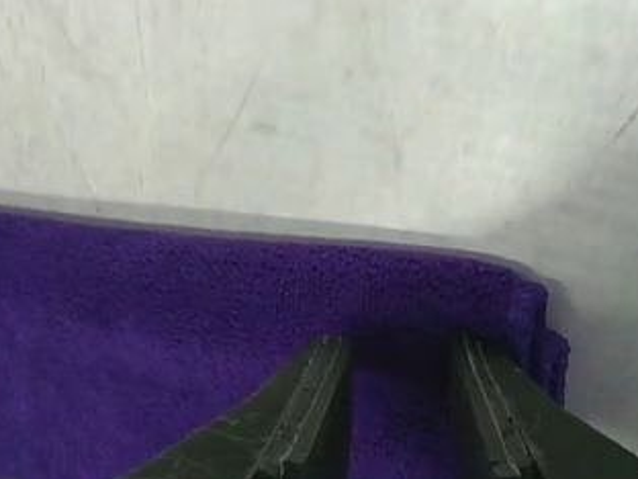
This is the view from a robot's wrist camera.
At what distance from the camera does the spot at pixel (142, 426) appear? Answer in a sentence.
The spot at pixel (142, 426) has a depth from the camera of 21.4 centimeters.
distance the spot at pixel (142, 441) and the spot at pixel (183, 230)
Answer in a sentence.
The distance from the spot at pixel (142, 441) to the spot at pixel (183, 230) is 6.0 centimeters.
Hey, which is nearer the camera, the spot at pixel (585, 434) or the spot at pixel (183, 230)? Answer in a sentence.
Of the spot at pixel (585, 434) and the spot at pixel (183, 230), the one in front from the camera's view is the spot at pixel (585, 434).
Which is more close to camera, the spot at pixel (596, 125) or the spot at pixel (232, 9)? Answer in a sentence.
Between the spot at pixel (596, 125) and the spot at pixel (232, 9), the one closer to the camera is the spot at pixel (596, 125).
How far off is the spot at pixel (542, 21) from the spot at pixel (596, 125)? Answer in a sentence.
Measured point to point, the spot at pixel (596, 125) and the spot at pixel (542, 21) are 1.9 centimeters apart.
